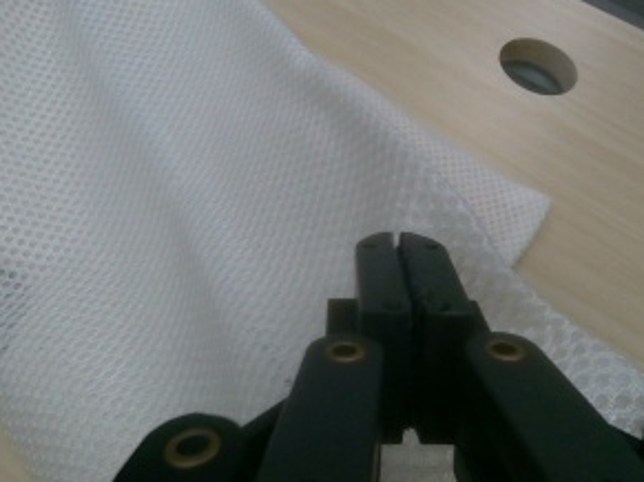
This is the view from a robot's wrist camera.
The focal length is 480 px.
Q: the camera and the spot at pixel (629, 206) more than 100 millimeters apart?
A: Yes.
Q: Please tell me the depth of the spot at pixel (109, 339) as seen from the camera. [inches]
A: 7.3 inches.
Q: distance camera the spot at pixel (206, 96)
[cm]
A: 24.0 centimeters.
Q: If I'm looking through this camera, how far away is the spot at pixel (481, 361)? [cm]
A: 6.9 centimeters.
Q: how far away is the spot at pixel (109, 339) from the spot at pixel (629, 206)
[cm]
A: 25.0 centimeters.
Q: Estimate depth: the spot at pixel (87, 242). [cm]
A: 20.7 centimeters.
